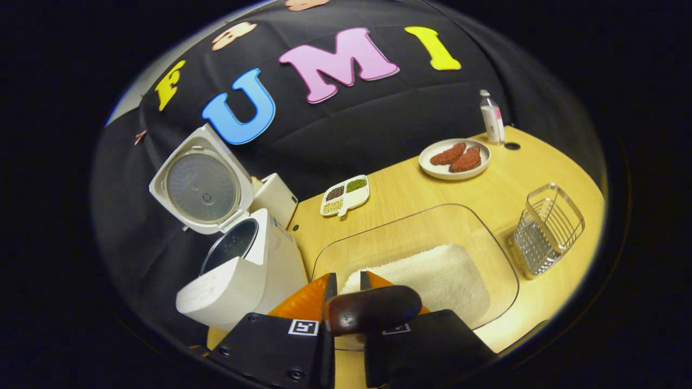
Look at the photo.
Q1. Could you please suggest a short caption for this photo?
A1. Gripper above a kitchen-style table

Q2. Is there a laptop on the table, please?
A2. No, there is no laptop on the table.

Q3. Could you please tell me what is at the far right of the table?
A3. It is a metal wire basket.

Q4. I want to know how far the point at 373,316 is from the point at 275,197. In mm, please.
A4. 529 mm

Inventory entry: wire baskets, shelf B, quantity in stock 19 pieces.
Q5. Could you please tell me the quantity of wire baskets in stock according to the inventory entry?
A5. The inventory entry lists 19 pieces in stock.

